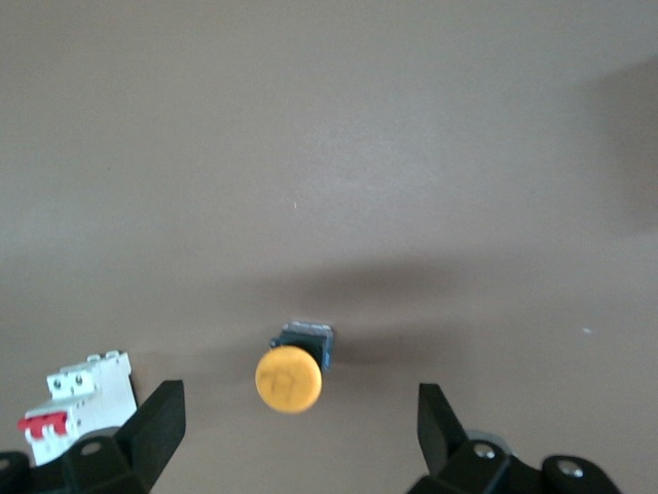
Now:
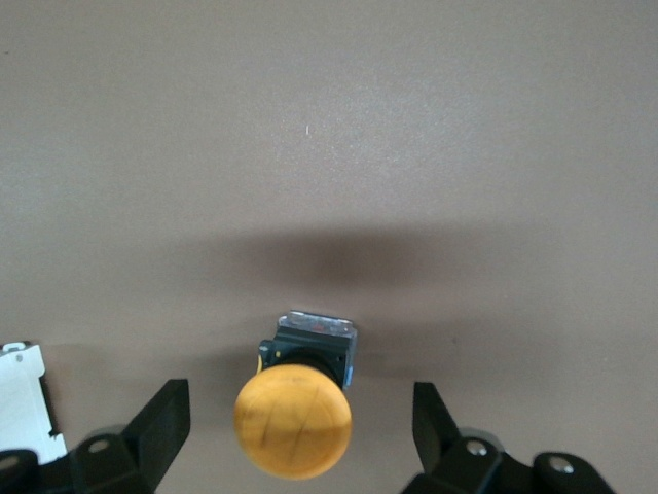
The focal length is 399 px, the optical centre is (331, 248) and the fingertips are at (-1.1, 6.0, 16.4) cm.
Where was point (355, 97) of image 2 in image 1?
[324, 183]
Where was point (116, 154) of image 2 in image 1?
[176, 226]
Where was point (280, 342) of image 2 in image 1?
[282, 339]
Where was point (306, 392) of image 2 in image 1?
[294, 361]
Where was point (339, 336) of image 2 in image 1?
[321, 335]
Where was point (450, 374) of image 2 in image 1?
[398, 359]
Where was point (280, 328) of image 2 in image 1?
[283, 331]
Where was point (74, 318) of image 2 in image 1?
[150, 334]
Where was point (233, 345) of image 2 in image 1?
[254, 345]
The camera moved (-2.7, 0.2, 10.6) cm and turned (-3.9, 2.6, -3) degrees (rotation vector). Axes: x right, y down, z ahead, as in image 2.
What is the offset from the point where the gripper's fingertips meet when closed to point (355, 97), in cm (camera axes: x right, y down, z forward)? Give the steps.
Same point in image 1: (324, 183)
Lens distortion: small
Without the rotation = (324, 183) rotated by (3.9, -2.6, 3) degrees = (310, 154)
Parallax in y = 154 - 97 = 57 px
Pixels from centre = 154 - 248 = -94 px
Depth = (focal length * move down - pixels from centre * move ahead) / parallax = (399 * 0.2 - (-94) * 10.6) / 57 = (79.8 - (-996.4)) / 57 = 1076.2 / 57 = 18.9 cm
Right of the camera = (x - centre x) * depth / focal length = (355 - 331) * 18.9 / 399 = 1.1 cm
Down from the camera = (y - centre y) * depth / focal length = (97 - 248) * 18.9 / 399 = -7.2 cm
From the fingertips = (right, down, depth) - fingertips = (1.1, -7.2, 18.9) - (-1.1, 6.0, 16.4) = (2.2, -13.2, 2.5) cm
Between the fingers? no
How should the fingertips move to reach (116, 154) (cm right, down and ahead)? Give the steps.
Same point in image 1: (176, 226)
Lens distortion: small
Without the rotation = (176, 226) rotated by (3.9, -2.6, 3) degrees = (156, 189)
Parallax in x = 156 - 116 = 40 px
Pixels from centre = 156 - 331 = -175 px
Depth = (focal length * move right - pixels from centre * move ahead) / parallax = (399 * (-2.7) - (-175) * 10.6) / 40 = (-1077.3 - (-1855)) / 40 = 777.7 / 40 = 19.4 cm
Right of the camera = (x - centre x) * depth / focal length = (116 - 331) * 19.4 / 399 = -10.5 cm
Down from the camera = (y - centre y) * depth / focal length = (154 - 248) * 19.4 / 399 = -4.6 cm
From the fingertips = (right, down, depth) - fingertips = (-10.5, -4.6, 19.4) - (-1.1, 6.0, 16.4) = (-9.4, -10.6, 3.0) cm
Between the fingers? no
